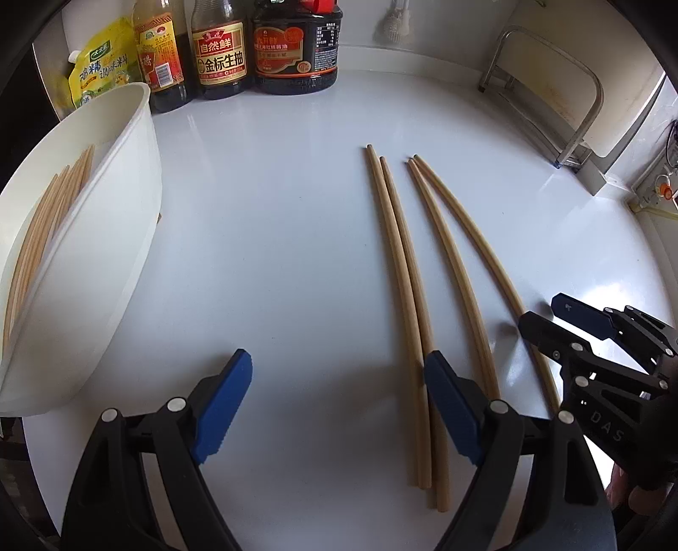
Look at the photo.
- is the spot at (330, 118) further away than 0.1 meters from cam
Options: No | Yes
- Yes
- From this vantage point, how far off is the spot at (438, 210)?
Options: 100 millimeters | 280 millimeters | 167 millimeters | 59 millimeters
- 167 millimeters
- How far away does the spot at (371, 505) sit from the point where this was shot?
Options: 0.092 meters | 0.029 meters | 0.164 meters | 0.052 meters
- 0.092 meters
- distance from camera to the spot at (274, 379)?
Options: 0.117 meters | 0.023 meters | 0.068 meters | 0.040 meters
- 0.117 meters
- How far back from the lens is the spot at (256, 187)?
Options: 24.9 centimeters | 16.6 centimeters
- 16.6 centimeters
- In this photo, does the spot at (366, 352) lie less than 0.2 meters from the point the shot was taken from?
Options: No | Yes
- Yes
